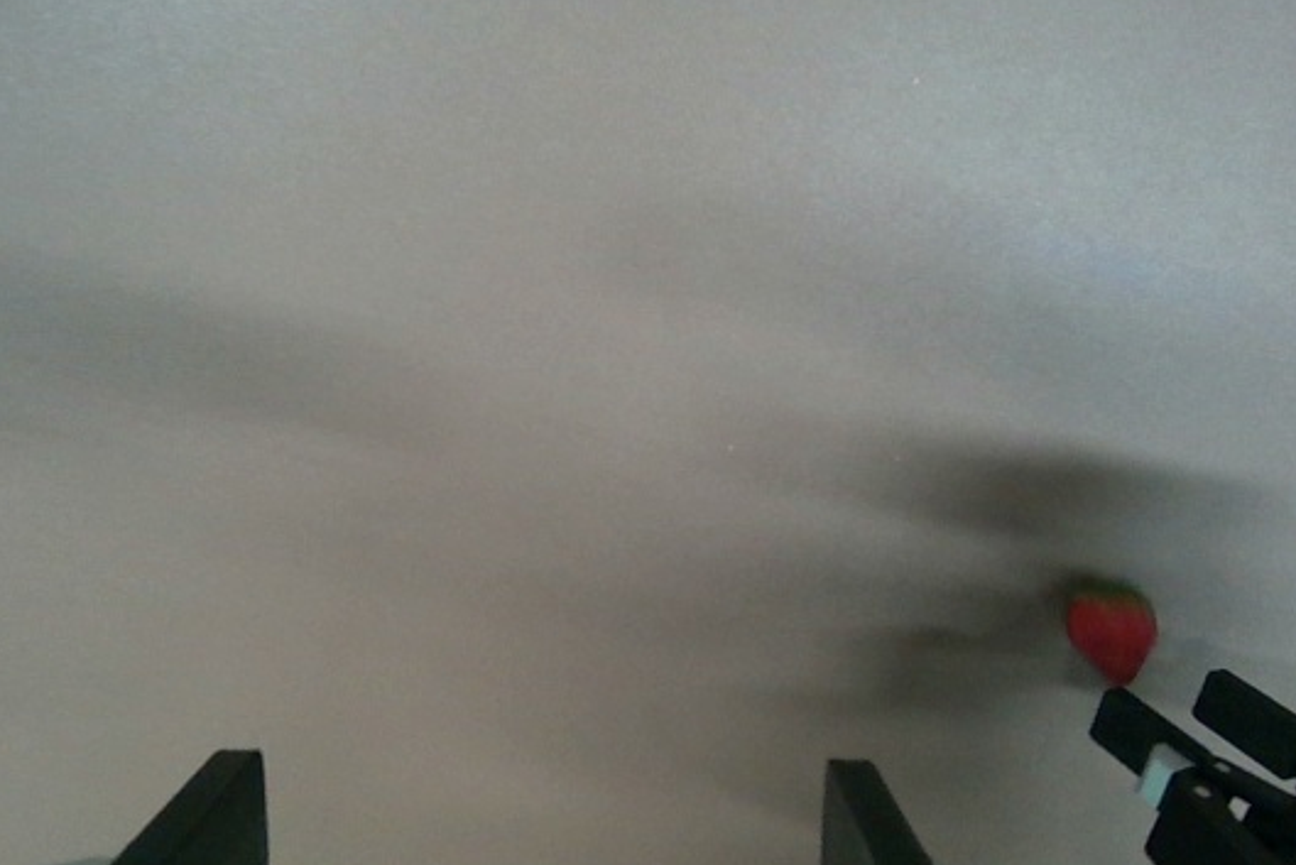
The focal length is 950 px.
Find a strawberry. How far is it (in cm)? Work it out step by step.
Pixel: (1113, 626)
Endpoints: (1072, 583), (1145, 656)
Size in the image = √((1145 − 1072)² + (656 − 583)²) = 103 px
True size ≈ 3.9 cm
Distance from the camera = focal length × true size ÷ size in the image = 950 × 3.9 ÷ 103 = 36.0 cm
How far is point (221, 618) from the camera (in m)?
0.353
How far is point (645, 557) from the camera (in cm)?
35.4
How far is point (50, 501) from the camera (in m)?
0.333
